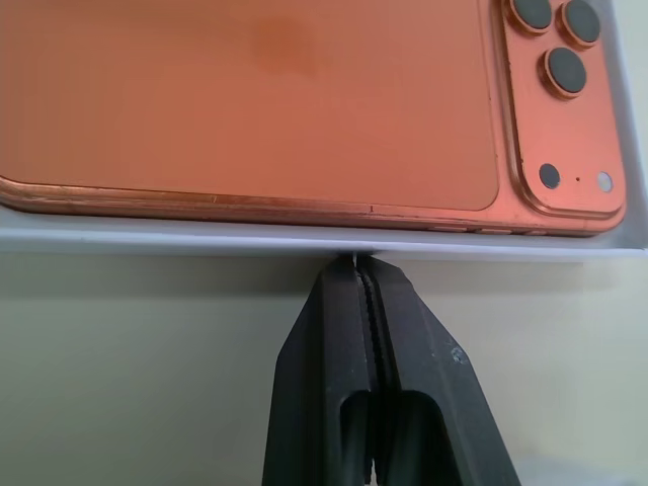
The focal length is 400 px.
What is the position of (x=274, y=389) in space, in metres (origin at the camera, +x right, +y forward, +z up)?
(-0.007, 0.061, -0.023)

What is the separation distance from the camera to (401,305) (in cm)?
7.1

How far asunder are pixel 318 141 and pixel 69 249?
0.181 feet

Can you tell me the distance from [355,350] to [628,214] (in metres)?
0.110

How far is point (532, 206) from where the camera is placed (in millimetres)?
101

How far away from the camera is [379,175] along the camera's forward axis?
8.8cm

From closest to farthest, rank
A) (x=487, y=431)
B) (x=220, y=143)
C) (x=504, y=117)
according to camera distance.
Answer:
1. (x=487, y=431)
2. (x=220, y=143)
3. (x=504, y=117)

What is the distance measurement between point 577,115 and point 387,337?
0.309 feet

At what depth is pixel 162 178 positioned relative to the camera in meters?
0.074

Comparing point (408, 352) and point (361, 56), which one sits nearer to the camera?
point (408, 352)

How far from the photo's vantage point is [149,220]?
0.075m

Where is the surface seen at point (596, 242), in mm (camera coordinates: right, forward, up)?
(80, 113, 0)

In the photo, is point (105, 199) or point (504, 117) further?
point (504, 117)

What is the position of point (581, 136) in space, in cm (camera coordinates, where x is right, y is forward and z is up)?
(7.4, 11.1, 3.0)

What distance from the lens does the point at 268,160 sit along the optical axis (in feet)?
0.266

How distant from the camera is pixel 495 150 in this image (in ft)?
0.334

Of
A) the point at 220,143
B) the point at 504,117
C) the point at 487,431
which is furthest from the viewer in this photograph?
the point at 504,117

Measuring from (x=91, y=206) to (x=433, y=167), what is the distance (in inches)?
2.85

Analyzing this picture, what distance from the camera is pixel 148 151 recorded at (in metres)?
0.075

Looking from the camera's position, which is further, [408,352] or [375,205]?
[375,205]

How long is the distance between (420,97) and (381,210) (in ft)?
0.109

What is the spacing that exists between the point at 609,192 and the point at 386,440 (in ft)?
0.319

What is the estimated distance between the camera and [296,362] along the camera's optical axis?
63mm
